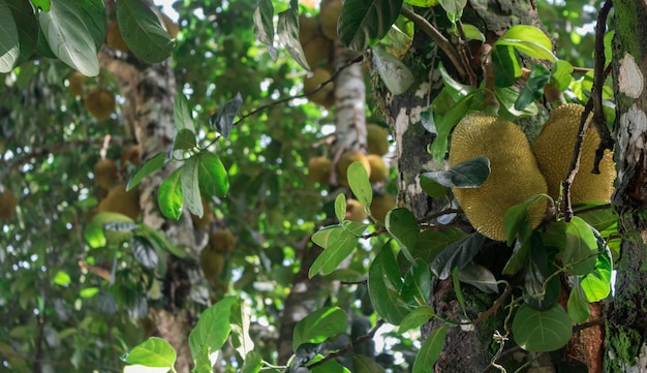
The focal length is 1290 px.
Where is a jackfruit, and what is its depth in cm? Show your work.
Position in the image: (502, 174)
Opposite edges: (482, 113), (504, 240)
Size in pixels = sqrt((504 - 482)**2 + (240 - 113)**2) = 129 px
Actual size ~ 30.0 cm
Depth = focal length * actual size / size in pixels = 1290 * 30.0 / 129 = 300.0 cm
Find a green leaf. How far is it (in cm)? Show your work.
Position in the image: (387, 287)
Opposite edges: (382, 246), (394, 324)
Size in pixels = sqrt((394 - 382)**2 + (324 - 246)**2) = 79 px
Actual size ~ 19.3 cm
Depth = focal length * actual size / size in pixels = 1290 * 19.3 / 79 = 315.2 cm
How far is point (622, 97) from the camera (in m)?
2.567
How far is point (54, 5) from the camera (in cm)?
289.2
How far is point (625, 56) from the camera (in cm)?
257.8
